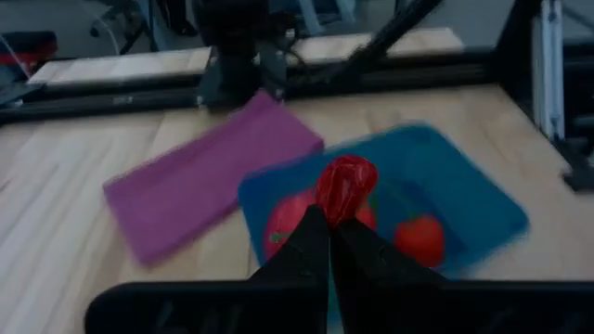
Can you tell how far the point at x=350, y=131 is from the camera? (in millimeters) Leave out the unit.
373
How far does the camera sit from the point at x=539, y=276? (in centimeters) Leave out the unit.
23.9
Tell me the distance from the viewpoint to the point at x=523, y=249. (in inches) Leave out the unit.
10.0
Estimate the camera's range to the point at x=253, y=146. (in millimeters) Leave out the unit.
355
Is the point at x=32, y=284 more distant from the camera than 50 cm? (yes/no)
no
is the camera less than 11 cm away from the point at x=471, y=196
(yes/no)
no
